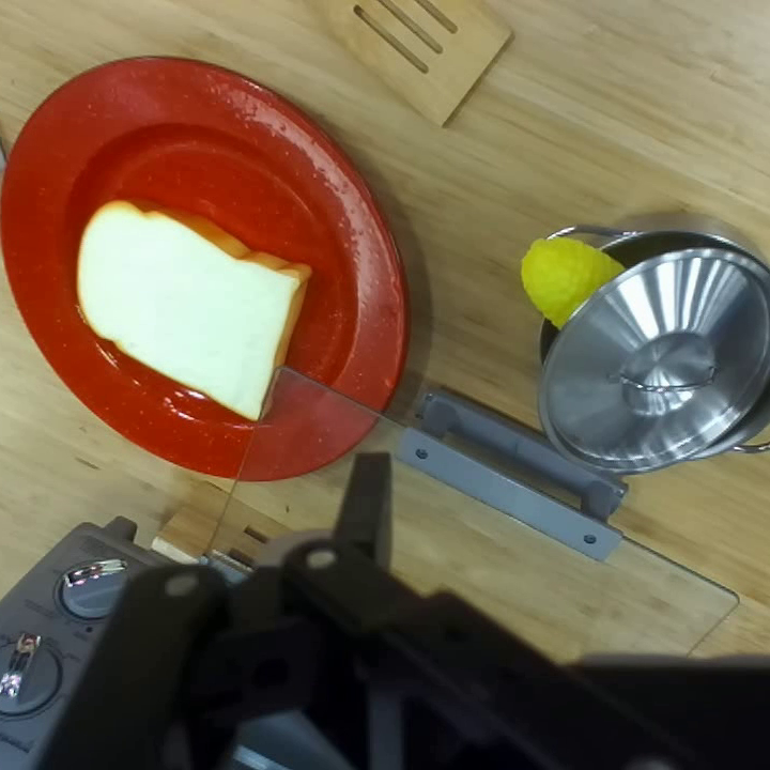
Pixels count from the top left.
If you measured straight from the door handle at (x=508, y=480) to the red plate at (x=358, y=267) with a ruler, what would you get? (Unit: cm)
14.4
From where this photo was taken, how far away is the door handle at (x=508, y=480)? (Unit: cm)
42.1
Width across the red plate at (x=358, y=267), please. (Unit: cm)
25.9
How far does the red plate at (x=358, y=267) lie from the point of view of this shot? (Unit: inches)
17.2
